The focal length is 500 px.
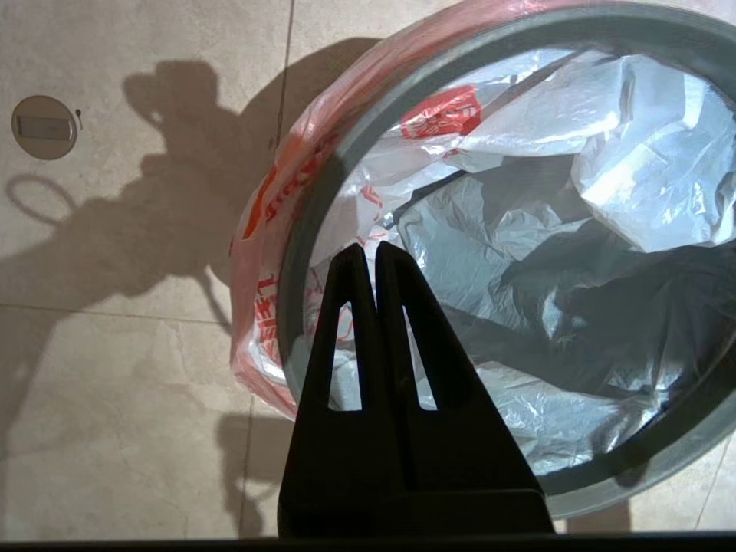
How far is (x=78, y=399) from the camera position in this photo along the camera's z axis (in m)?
0.527

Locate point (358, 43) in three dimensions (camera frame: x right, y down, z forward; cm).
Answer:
(-1.2, -22.6, 48.3)

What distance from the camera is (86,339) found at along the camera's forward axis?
1.682 feet

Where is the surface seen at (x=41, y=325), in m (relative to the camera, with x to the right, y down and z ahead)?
(-0.356, 0.054, 0.502)

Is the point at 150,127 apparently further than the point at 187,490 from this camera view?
No

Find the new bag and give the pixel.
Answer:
[525,231]

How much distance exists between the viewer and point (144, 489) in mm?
565

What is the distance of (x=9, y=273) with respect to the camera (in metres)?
0.485

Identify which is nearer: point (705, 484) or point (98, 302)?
point (98, 302)

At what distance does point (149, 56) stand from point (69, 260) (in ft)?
0.734

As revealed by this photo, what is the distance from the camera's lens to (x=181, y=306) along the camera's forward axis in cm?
51.9

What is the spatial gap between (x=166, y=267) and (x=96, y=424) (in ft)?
0.677

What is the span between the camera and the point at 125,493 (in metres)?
0.562

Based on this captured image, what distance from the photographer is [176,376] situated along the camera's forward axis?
1.762ft

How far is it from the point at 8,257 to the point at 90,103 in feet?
0.602

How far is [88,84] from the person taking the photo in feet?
1.511

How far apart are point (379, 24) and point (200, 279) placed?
1.027 ft

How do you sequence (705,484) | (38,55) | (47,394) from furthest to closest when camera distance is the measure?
(705,484) → (47,394) → (38,55)
